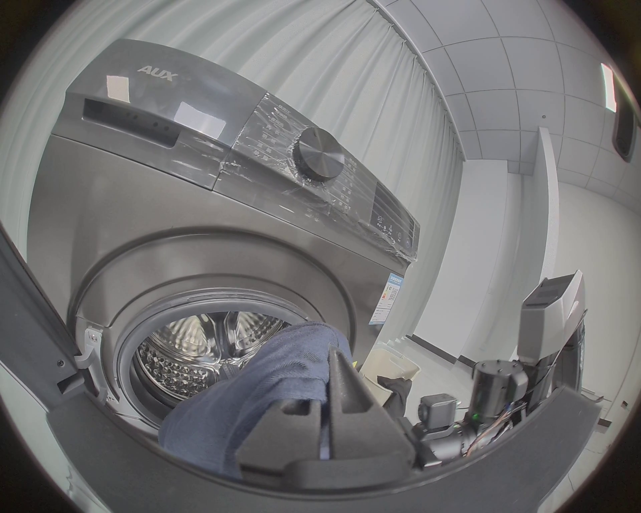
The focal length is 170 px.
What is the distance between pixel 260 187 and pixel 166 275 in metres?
0.127

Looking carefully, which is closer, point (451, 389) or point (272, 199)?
point (272, 199)

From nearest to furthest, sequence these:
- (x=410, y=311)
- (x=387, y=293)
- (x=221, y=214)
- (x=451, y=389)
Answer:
(x=221, y=214)
(x=387, y=293)
(x=451, y=389)
(x=410, y=311)

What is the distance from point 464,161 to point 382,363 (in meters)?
3.081

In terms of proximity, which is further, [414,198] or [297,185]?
[414,198]

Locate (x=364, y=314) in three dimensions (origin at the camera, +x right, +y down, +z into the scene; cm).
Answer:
(8.1, 10.7, 30.3)

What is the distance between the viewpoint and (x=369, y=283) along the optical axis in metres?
0.285

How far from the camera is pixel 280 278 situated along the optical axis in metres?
0.203

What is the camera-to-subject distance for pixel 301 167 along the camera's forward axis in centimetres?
16.1

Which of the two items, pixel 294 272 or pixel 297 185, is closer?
pixel 297 185

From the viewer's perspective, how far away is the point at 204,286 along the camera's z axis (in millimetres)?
157

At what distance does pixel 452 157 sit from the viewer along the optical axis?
5.608 ft

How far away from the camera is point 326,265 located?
0.225m

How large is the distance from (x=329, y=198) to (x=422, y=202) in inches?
61.00

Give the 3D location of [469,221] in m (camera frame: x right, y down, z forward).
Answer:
(2.028, -0.473, 1.863)

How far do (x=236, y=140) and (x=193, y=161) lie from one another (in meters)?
0.041

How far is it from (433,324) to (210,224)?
2565 millimetres

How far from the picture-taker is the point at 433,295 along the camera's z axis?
202.2 centimetres

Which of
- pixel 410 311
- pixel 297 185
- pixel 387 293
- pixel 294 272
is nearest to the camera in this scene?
pixel 297 185

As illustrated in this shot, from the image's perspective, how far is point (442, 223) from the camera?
69.30 inches

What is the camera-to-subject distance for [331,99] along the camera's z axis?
687 mm

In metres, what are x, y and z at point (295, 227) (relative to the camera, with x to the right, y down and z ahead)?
(-0.026, -0.031, 0.186)

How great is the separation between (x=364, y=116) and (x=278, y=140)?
40.00 inches
